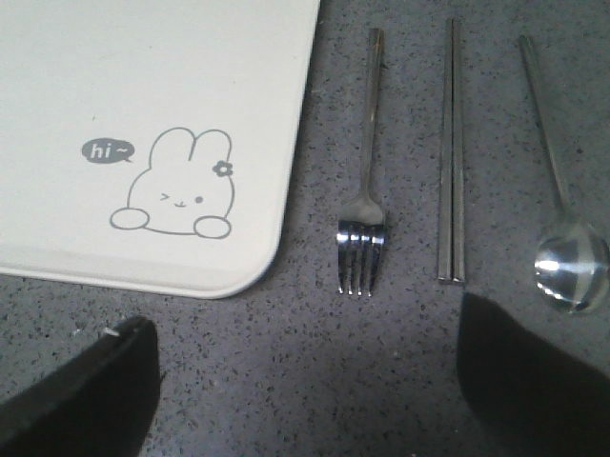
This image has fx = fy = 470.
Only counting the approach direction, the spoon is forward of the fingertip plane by twelve centimetres.
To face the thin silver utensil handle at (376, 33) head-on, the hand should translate four centimetres right and eight centimetres up.
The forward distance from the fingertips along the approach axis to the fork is thirteen centimetres.
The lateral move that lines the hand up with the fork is three centimetres right.
